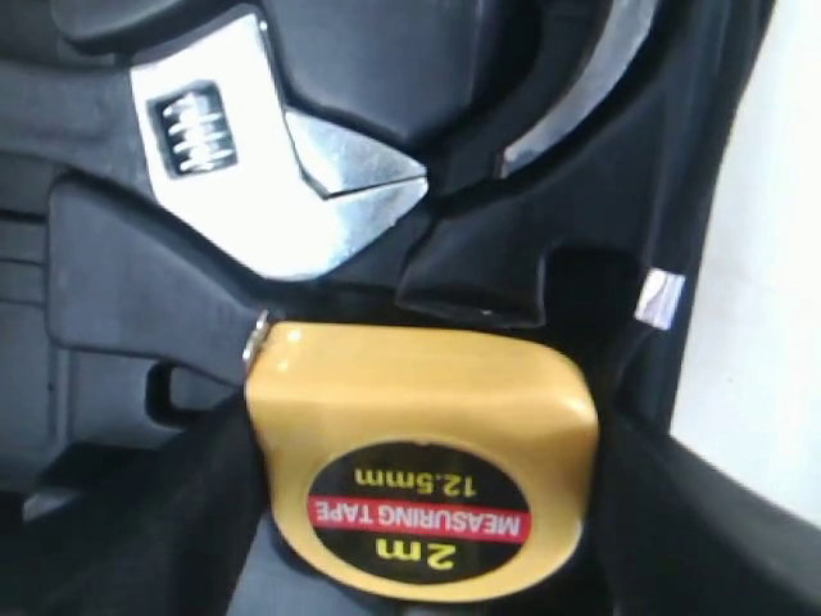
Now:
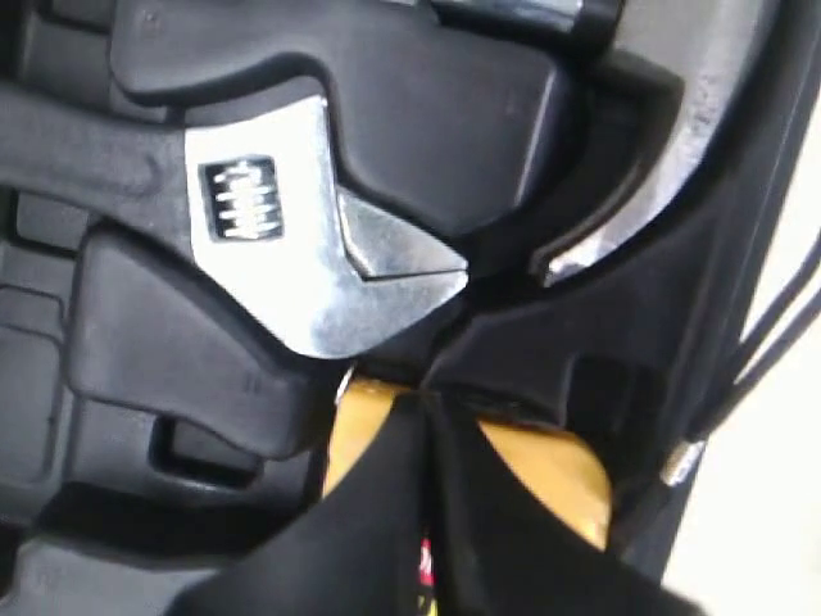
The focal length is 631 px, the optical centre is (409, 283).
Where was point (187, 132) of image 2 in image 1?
[132, 71]
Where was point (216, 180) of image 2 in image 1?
[165, 114]
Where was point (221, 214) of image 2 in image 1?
[175, 149]
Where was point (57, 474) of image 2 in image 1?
[62, 438]
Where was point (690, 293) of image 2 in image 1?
[654, 167]
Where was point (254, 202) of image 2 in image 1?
[205, 131]
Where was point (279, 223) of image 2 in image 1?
[231, 151]
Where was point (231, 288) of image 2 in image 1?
[194, 222]
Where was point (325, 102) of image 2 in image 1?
[263, 22]
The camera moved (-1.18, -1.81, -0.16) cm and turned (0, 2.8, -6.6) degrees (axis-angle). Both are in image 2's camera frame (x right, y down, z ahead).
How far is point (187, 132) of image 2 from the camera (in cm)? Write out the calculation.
In image 1: (132, 71)
Lens distortion: small
Without the rotation = (132, 71) rotated by (0, -2.8, 6.6) degrees = (122, 33)
Shift in y = 33 - 132 = -99 px
Pixels from centre = 33 - 283 = -250 px
Depth = (focal length * move down - pixels from centre * move ahead) / shift = (631 * (-1.81) - (-250) * (-0.16)) / (-99) = (-1142.11 - 40) / (-99) = -1182.11 / (-99) = 11.9 cm
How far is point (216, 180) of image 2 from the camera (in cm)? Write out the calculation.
In image 1: (165, 114)
Lens distortion: small
Without the rotation = (165, 114) rotated by (0, -2.8, 6.6) degrees = (151, 81)
Shift in y = 81 - 180 = -99 px
Pixels from centre = 81 - 283 = -202 px
Depth = (focal length * move down - pixels from centre * move ahead) / shift = (631 * (-1.81) - (-202) * (-0.16)) / (-99) = (-1142.11 - 32.32) / (-99) = -1174.43 / (-99) = 11.9 cm
